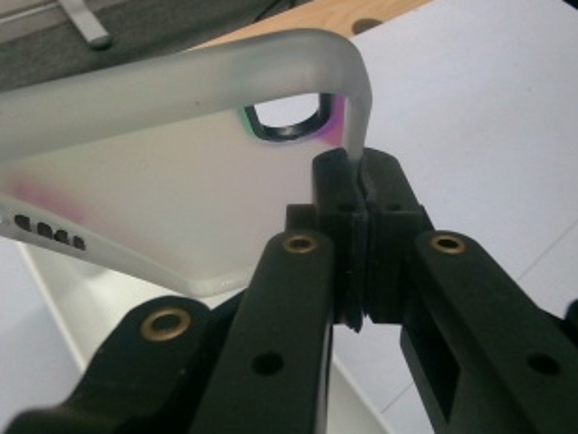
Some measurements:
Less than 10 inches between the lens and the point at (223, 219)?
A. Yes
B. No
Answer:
A
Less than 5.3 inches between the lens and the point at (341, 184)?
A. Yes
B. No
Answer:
A
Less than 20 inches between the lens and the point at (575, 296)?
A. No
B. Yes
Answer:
B
